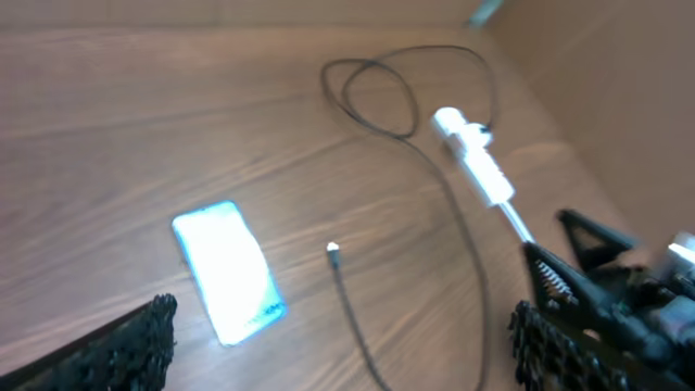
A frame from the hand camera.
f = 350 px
Input: Left or right of the gripper: the phone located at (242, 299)?
Output: left
Input: the depth at the phone (mm)?
Output: 401 millimetres
